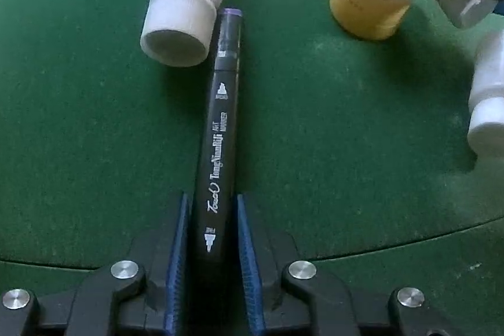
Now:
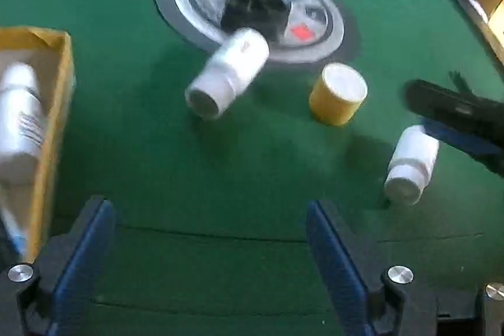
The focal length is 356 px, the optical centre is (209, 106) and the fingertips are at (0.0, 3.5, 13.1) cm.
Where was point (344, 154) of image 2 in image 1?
[400, 87]
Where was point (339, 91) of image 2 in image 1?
out of view
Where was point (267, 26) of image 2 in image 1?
out of view
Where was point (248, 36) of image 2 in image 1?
out of view
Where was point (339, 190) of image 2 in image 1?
[400, 149]
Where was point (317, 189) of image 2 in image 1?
[366, 154]
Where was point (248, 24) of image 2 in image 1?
out of view
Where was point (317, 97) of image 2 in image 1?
out of view
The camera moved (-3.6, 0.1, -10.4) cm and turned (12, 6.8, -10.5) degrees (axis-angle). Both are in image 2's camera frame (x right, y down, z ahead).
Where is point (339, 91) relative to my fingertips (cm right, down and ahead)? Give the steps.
Same point in image 1: out of view, so can't triangulate
Depth: about 26.0 cm
Right of the camera: about 10.0 cm
Down from the camera: about -1.1 cm
From the fingertips = (right, down, depth) - fingertips = (10.0, -1.1, 26.0) - (0.0, 3.5, 13.1) = (10.0, -4.6, 12.9) cm
Between the fingers? no
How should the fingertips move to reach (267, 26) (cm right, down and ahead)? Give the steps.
Same point in image 1: out of view, so can't triangulate
Depth: about 32.2 cm
Right of the camera: about 5.4 cm
Down from the camera: about -7.4 cm
From the fingertips = (right, down, depth) - fingertips = (5.4, -7.4, 32.2) - (0.0, 3.5, 13.1) = (5.4, -10.9, 19.1) cm
Between the fingers? no
